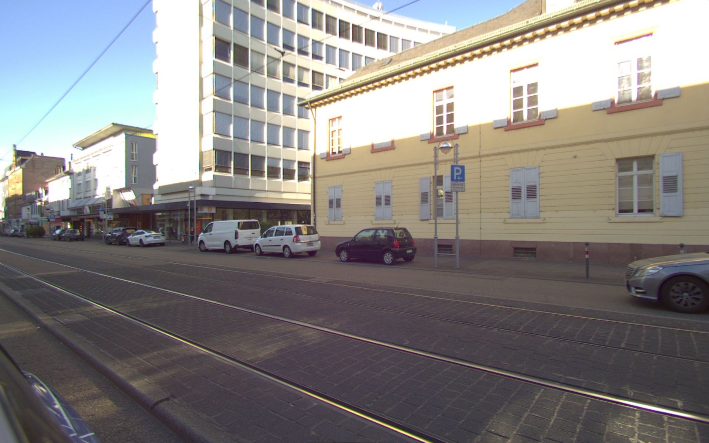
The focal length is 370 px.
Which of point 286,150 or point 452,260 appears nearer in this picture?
point 452,260

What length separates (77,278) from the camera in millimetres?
10683

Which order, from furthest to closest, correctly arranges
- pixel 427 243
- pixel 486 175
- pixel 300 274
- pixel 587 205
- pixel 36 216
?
pixel 36 216 > pixel 427 243 > pixel 486 175 > pixel 587 205 > pixel 300 274

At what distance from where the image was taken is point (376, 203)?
1981 centimetres

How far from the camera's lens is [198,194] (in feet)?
97.4

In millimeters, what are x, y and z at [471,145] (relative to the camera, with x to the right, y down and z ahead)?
(5422, -3236, 16369)

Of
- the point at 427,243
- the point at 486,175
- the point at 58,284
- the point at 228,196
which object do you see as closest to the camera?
the point at 58,284

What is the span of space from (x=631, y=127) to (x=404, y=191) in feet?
30.4

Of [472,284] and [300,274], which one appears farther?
[300,274]

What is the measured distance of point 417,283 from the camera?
10.0 meters

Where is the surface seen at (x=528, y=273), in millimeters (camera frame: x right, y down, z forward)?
(5620, 1623, 11507)

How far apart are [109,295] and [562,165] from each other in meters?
15.0

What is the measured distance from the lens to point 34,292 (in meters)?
8.48

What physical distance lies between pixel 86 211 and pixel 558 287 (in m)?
59.1

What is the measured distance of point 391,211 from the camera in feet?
62.7

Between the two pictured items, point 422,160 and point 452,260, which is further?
point 422,160

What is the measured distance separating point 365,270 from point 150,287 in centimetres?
690

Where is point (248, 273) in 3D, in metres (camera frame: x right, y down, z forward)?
(-3.23, 1.67, 11.80)

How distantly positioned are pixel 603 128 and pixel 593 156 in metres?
0.97

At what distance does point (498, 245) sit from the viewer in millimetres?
15513

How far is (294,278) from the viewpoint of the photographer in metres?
10.3

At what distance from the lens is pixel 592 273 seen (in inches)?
447

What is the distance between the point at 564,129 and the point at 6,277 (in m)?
19.4
